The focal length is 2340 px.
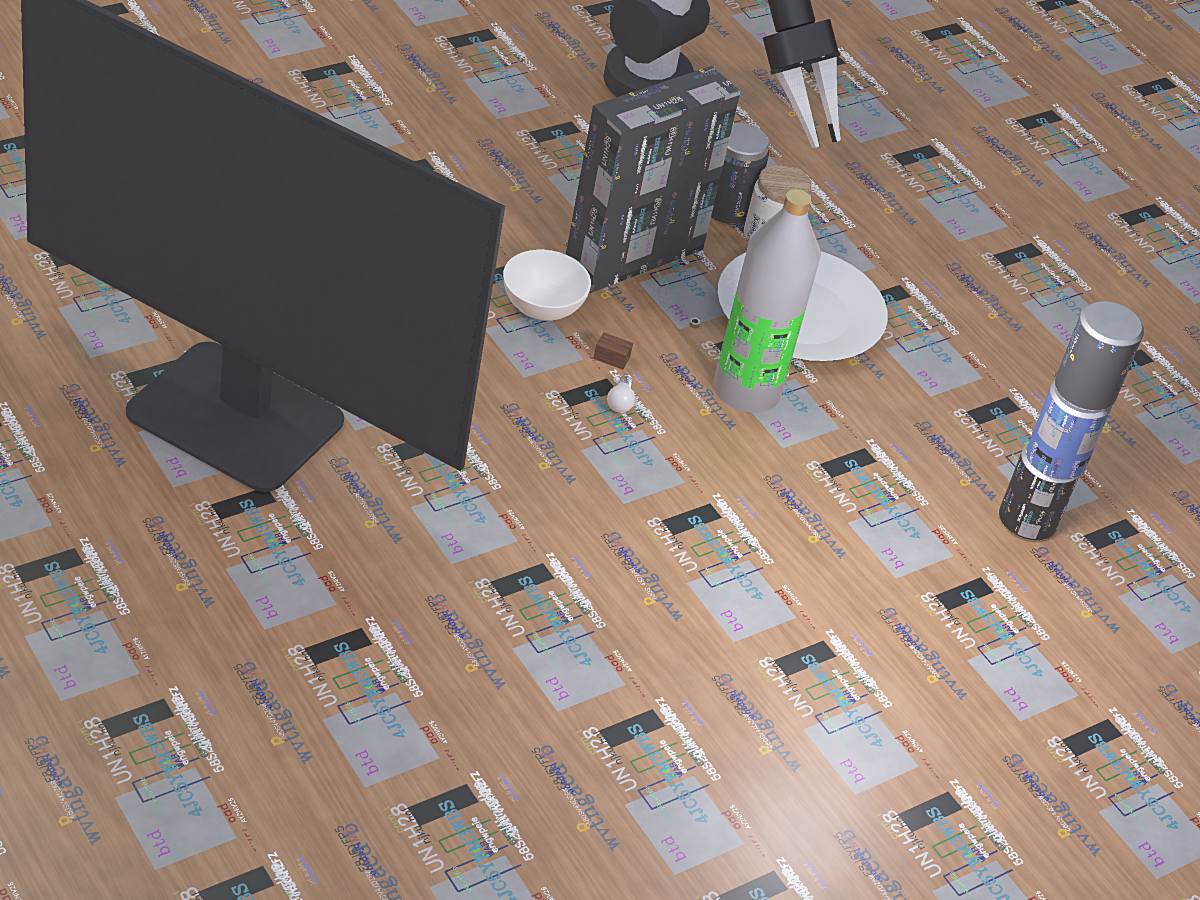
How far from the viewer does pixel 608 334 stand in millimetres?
2960

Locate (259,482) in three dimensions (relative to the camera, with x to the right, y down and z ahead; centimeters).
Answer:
(-39.4, 3.8, 270.8)

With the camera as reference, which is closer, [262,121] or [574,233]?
[262,121]

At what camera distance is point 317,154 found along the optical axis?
96.72 inches

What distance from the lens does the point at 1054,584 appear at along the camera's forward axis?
280.0 centimetres

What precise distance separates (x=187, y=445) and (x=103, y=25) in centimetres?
50.5

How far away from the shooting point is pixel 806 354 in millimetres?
3005

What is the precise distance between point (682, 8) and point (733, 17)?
0.300m

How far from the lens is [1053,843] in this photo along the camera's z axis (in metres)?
2.521

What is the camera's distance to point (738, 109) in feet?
11.118

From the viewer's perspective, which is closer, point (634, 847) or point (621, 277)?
point (634, 847)

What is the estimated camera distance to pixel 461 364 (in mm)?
2529

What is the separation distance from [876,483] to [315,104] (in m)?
0.974

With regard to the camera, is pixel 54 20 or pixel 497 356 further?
pixel 497 356

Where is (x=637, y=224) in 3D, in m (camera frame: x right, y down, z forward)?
(0.048, -0.291, 3.014)

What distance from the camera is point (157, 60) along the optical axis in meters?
2.499

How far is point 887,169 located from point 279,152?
1.142 meters
